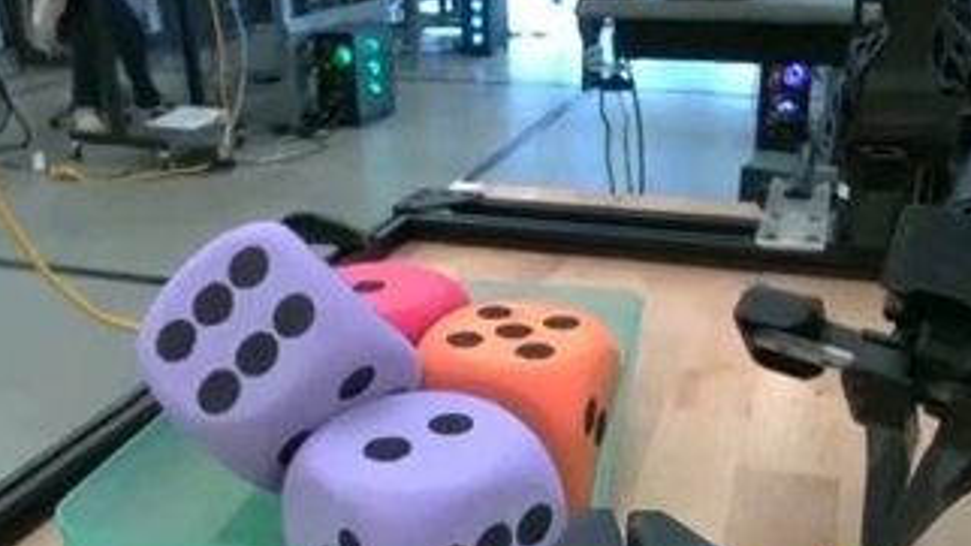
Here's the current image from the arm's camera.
Input: If the big dice at (511, 351) were shoved sideways into the purple die at (269, 348), which side of the big dice at (511, 351) would take the hit, left or right, as the camera sees it?
(A) left
(B) right
Output: A
Input: Assuming x increases rightward, does the purple die at (269, 348) have a smaller x-coordinate than the image's centre pixel?
(A) no
(B) yes
Output: B
